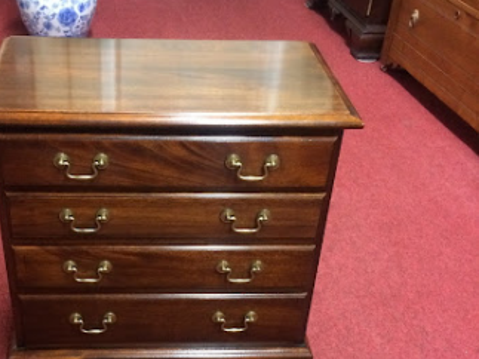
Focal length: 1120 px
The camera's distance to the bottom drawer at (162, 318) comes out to 2.42 m.
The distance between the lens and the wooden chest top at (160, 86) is 2.26 m.
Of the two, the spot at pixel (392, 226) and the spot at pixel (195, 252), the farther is the spot at pixel (392, 226).
